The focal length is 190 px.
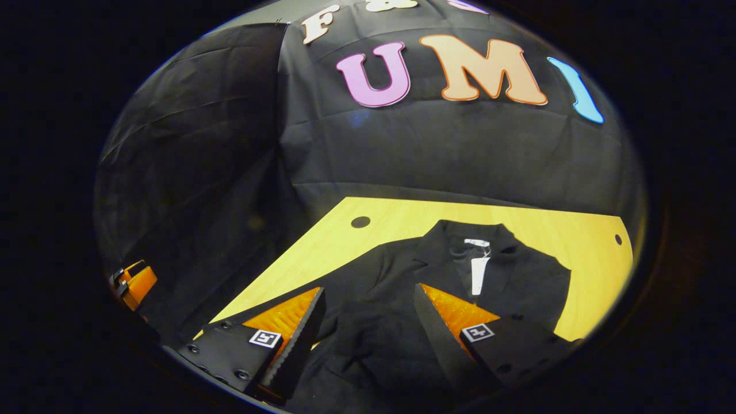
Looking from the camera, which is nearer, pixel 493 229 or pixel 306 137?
pixel 493 229

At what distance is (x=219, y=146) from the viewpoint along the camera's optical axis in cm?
60.7

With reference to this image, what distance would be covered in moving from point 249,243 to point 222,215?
0.230 metres

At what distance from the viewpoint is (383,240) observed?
433mm

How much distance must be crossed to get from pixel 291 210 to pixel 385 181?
0.549m

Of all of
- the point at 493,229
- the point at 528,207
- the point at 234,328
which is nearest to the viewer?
the point at 234,328

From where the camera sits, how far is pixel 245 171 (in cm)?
75.4

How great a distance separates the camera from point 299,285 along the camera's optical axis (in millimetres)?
355

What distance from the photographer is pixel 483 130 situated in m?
0.424

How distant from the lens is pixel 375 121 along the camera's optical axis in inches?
23.27

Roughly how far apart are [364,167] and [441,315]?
72.8 centimetres

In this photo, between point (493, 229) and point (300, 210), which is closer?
point (493, 229)

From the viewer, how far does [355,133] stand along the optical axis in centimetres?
64.3

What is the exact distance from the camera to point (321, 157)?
754mm

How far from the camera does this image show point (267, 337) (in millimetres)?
65

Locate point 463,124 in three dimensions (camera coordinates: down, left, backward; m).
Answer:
(-0.350, -0.303, -0.450)

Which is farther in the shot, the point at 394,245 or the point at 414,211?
the point at 414,211

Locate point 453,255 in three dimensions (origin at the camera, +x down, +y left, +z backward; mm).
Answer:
(66, -174, -338)

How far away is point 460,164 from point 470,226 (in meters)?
0.285

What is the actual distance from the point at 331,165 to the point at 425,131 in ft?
1.374

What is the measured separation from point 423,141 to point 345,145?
0.997 feet

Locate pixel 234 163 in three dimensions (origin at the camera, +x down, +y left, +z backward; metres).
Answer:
(-0.331, 0.621, -0.699)

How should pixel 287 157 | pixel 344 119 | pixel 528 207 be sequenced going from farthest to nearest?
pixel 287 157, pixel 344 119, pixel 528 207
